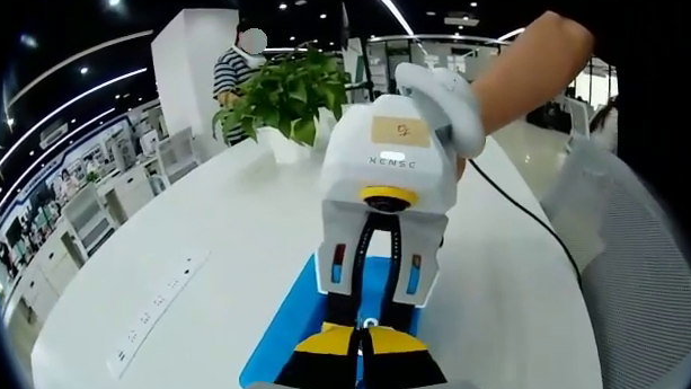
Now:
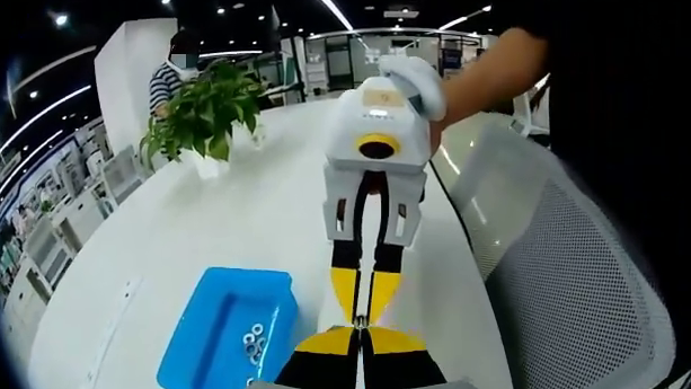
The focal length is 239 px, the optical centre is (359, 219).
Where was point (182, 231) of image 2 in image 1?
[260, 212]
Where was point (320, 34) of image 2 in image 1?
[381, 37]
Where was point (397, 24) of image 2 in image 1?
[457, 31]
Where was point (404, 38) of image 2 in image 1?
[463, 47]
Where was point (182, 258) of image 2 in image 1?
[262, 240]
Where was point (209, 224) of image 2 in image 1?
[294, 208]
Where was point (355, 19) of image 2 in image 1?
[416, 24]
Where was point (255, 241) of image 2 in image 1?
hidden
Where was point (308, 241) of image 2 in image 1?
hidden
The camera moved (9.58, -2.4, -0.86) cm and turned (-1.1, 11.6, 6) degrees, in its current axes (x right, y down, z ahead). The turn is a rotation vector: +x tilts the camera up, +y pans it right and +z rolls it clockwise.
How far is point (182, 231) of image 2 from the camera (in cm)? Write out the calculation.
In image 1: (260, 212)
Lens distortion: too large to triangulate
Estimated depth ≈ 41.3 cm
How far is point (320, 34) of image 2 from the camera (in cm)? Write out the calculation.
In image 1: (381, 37)
Lens distortion: too large to triangulate
Estimated depth ≈ 472.6 cm
